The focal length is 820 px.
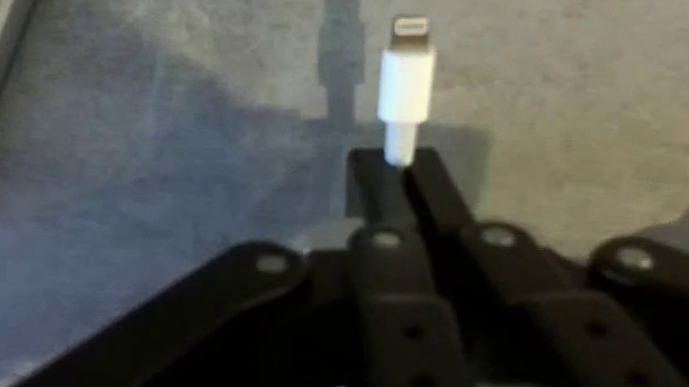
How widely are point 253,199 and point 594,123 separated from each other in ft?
0.253

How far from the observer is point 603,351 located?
99 millimetres

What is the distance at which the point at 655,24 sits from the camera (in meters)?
0.174

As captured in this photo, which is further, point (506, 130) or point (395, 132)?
point (506, 130)

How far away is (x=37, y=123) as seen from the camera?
17.8cm

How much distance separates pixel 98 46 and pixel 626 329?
0.385 feet

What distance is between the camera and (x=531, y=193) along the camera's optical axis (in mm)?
194

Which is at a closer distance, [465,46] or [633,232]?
[465,46]

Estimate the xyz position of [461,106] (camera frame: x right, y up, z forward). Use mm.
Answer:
(25, 19, 182)

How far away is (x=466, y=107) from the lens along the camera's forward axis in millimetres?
182

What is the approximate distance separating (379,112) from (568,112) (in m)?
0.045

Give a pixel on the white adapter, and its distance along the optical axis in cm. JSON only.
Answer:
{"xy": [407, 84], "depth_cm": 15.1}

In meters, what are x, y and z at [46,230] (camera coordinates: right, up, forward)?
(-0.072, -0.009, 0.194)

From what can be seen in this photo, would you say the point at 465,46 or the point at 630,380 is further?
the point at 465,46

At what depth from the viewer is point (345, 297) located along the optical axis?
0.124 meters

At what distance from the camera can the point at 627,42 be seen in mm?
176

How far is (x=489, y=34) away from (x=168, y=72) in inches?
2.69

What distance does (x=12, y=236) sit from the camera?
0.636ft
